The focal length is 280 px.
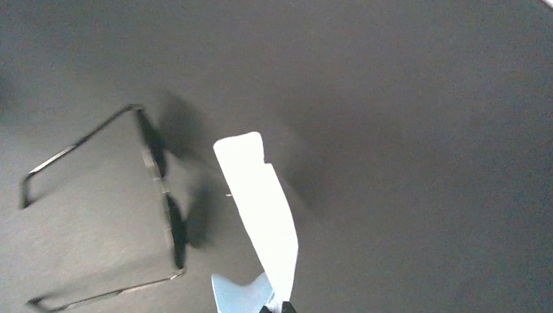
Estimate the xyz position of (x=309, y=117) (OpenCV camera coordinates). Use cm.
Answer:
(3.6, -4.0, 28.1)

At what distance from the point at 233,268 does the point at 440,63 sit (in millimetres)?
299

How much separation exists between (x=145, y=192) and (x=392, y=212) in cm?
24.1

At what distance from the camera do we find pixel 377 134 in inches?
11.29

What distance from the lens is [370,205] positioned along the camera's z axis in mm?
281

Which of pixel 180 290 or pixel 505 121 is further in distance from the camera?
pixel 505 121

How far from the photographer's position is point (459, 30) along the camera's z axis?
30.2 centimetres

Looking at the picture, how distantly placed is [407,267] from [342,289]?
0.07m

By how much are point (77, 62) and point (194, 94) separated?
11.2cm

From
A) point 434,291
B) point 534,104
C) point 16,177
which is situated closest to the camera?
point 16,177

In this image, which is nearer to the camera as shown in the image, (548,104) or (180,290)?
(180,290)

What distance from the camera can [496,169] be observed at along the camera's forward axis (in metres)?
0.30

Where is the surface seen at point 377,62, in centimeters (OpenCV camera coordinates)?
(10.8, -9.8, 29.2)

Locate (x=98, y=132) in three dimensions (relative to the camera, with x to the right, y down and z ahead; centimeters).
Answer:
(-16.3, -2.4, 26.2)

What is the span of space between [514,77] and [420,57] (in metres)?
0.11

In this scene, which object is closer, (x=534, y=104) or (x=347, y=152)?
(x=347, y=152)

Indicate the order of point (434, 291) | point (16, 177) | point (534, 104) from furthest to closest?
point (534, 104) > point (434, 291) > point (16, 177)

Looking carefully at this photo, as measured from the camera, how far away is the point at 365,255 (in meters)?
0.28

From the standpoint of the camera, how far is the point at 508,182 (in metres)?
0.30

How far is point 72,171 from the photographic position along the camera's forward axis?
258 millimetres

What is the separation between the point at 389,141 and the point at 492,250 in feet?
0.51

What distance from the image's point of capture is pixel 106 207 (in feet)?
0.85

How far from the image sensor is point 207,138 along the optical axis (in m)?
0.27
